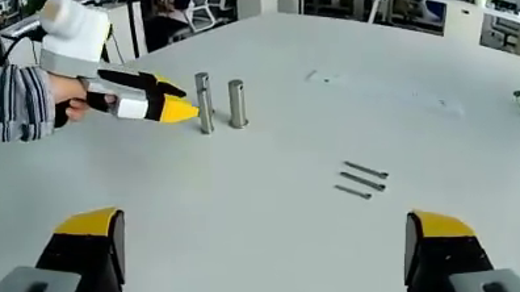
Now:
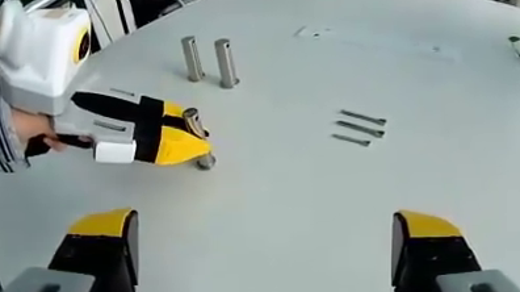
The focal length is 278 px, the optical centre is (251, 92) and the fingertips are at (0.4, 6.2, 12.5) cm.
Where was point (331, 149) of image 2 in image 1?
[333, 200]
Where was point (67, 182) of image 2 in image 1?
[61, 181]
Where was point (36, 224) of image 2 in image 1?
[26, 228]
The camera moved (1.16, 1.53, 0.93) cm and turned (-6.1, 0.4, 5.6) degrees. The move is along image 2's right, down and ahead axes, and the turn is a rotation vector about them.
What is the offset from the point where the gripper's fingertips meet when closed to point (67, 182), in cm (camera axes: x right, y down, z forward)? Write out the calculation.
Same point in image 1: (61, 181)
Lens distortion: too large to triangulate
Depth ≈ 24.8 cm
Right of the camera ≈ -20.4 cm
Down from the camera ≈ 10.0 cm
Offset = (right, down, depth) - fingertips = (-20.4, 10.0, 24.8) - (0.4, 6.2, 12.5) = (-20.8, 3.8, 12.3) cm
Between the fingers? no
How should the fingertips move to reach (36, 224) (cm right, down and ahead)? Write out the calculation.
Same point in image 1: (26, 228)
Lens distortion: too large to triangulate
Depth ≈ 19.7 cm
Right of the camera ≈ -22.2 cm
Down from the camera ≈ 13.6 cm
Offset = (right, down, depth) - fingertips = (-22.2, 13.6, 19.7) - (0.4, 6.2, 12.5) = (-22.6, 7.4, 7.2) cm
Between the fingers? no
